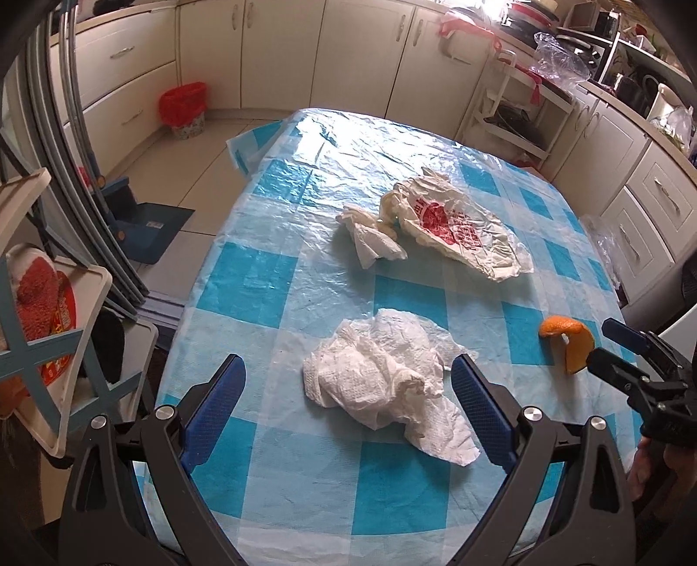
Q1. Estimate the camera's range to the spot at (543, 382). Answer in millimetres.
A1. 160 millimeters.

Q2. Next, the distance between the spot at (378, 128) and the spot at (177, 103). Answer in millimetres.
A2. 1117 millimeters.

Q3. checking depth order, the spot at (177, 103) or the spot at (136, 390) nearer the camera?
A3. The spot at (136, 390).

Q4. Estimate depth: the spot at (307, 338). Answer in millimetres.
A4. 154 millimeters.

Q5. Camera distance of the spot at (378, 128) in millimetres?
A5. 332 millimeters.

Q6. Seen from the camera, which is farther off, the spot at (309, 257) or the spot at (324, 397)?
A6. The spot at (309, 257).

